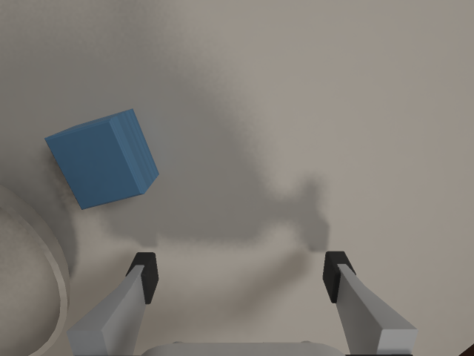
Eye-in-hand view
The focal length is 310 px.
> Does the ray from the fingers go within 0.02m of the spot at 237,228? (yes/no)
yes
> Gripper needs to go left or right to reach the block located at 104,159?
left
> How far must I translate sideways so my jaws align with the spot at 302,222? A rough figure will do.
3cm right
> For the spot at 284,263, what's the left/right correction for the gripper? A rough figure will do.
2cm right
